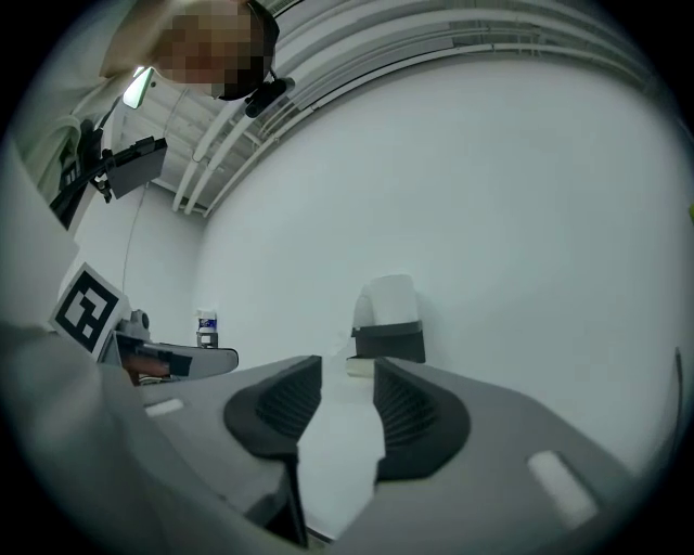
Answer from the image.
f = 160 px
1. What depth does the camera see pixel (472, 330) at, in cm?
roughly 28.5cm
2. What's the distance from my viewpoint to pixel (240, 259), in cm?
roughly 85.0cm
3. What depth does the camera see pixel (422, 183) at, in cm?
roughly 41.1cm
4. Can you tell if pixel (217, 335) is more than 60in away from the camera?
no
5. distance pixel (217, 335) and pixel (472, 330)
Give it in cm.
roughly 121.1cm
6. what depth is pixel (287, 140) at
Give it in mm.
roughly 1011mm
